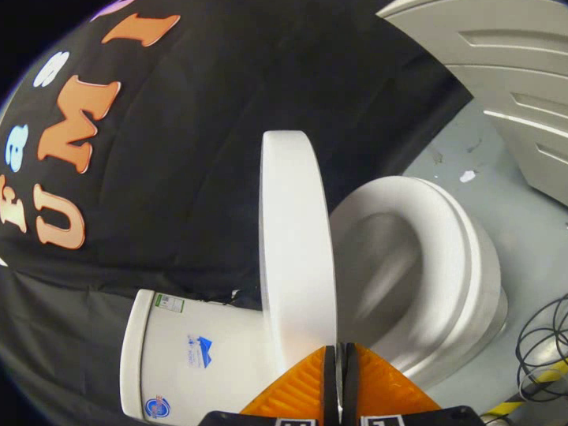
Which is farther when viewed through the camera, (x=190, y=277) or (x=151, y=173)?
(x=190, y=277)

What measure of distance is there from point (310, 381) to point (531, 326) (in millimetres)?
556

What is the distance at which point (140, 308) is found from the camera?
1.569ft

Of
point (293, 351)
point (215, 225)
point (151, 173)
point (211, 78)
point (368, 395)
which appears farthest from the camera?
point (215, 225)

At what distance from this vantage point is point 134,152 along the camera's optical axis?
31.18 inches

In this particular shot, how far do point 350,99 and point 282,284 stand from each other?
0.806 metres

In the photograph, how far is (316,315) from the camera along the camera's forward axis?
12.6 centimetres

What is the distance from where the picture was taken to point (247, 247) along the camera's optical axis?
3.497 ft

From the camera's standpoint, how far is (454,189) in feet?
2.171

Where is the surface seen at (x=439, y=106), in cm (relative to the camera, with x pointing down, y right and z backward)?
(-47.8, 52.9, -74.9)

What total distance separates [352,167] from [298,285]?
32.60 inches

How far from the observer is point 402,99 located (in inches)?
29.38

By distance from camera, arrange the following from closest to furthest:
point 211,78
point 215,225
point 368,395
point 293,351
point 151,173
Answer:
point 368,395 → point 293,351 → point 211,78 → point 151,173 → point 215,225

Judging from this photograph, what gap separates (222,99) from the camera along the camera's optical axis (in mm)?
739

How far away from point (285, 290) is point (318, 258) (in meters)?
0.026

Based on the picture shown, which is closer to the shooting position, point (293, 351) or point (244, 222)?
point (293, 351)

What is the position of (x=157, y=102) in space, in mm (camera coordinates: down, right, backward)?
(-433, -443, -716)

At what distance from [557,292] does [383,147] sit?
2.476 ft

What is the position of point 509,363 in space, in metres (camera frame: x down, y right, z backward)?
(0.351, 0.454, -0.288)

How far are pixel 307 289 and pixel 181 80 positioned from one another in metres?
0.868

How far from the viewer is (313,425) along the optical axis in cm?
5.4

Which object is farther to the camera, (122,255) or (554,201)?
(122,255)

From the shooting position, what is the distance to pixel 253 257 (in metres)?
1.099
